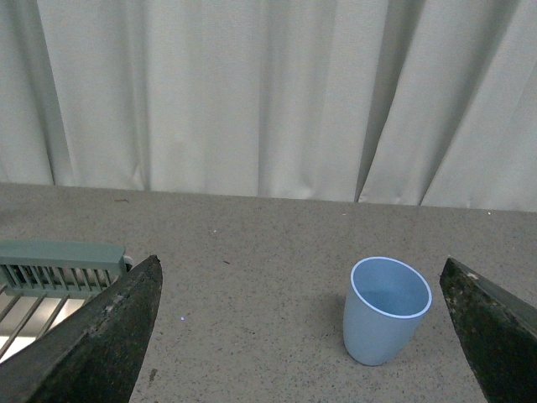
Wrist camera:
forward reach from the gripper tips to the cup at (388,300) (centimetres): 20
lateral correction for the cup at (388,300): right
